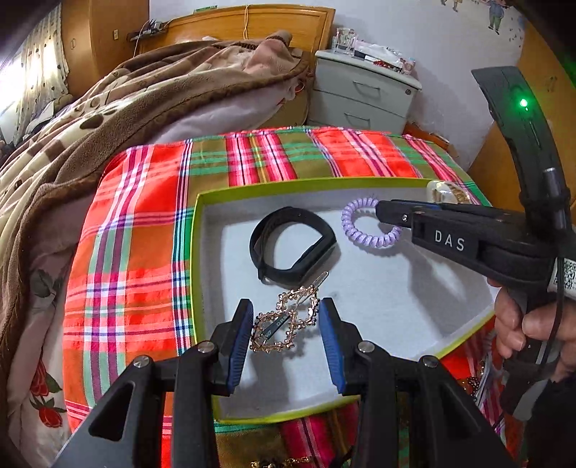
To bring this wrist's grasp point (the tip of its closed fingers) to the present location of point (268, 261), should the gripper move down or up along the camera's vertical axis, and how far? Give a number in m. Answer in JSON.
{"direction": "up", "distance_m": 0.024}

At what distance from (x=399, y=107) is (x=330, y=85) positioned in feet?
0.882

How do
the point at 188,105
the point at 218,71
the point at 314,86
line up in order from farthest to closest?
the point at 314,86 > the point at 218,71 > the point at 188,105

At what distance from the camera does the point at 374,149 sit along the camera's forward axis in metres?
0.266

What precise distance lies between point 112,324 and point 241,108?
0.480 metres

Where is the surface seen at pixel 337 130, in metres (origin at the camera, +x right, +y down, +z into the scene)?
(0.075, -0.167, 0.278)

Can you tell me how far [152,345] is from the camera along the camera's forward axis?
0.382 feet

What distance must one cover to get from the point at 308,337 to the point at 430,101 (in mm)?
1343

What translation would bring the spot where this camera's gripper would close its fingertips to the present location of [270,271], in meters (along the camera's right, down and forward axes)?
(-0.009, -0.019, 0.007)

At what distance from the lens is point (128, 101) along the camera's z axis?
1.414ft

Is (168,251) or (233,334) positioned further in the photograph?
(168,251)

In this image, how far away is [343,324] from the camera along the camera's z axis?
9.5 centimetres

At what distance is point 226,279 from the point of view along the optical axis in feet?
0.490

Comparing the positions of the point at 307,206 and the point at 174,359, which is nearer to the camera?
the point at 174,359

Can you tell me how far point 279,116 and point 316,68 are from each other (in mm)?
270

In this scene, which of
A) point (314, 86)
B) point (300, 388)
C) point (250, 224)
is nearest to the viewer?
point (300, 388)

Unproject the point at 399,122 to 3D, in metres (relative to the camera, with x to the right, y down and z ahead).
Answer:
(0.437, -0.478, 0.664)

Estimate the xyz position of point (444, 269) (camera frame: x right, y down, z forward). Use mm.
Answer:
(151, 20, 170)

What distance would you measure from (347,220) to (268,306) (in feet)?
0.315

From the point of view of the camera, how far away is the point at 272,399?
10.8 centimetres

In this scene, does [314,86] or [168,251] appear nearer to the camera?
[168,251]

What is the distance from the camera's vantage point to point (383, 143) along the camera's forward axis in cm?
28.1

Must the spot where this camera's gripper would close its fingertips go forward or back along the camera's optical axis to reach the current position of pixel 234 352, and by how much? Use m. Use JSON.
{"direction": "back", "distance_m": 0.051}

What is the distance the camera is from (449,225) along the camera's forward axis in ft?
0.251

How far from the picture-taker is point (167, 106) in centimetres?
32.8

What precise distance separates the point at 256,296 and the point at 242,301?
29 millimetres

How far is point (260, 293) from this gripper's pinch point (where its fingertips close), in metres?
0.023
